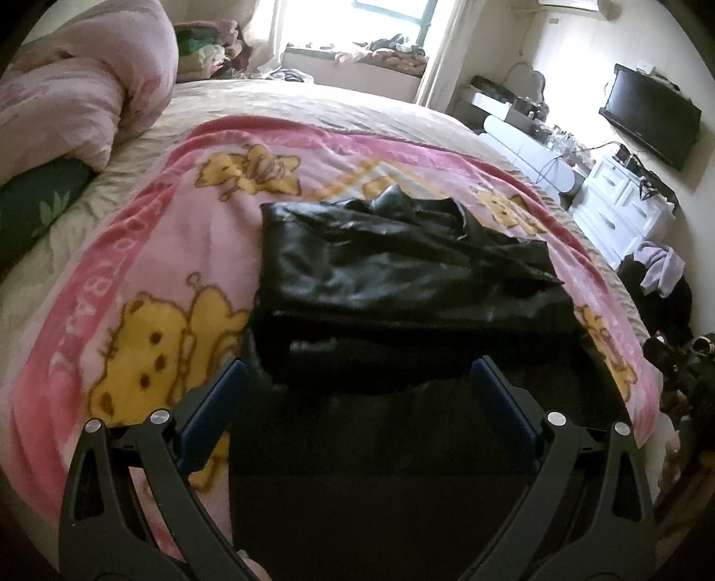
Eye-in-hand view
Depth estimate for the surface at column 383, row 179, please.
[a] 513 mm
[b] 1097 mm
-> [a]
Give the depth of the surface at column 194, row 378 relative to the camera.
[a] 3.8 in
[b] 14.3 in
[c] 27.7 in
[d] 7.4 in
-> [d]
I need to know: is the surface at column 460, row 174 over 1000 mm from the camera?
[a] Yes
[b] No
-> [b]
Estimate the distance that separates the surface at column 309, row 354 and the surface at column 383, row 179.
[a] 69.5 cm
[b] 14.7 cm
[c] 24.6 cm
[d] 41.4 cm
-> [d]
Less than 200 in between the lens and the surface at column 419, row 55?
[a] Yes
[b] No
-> [a]
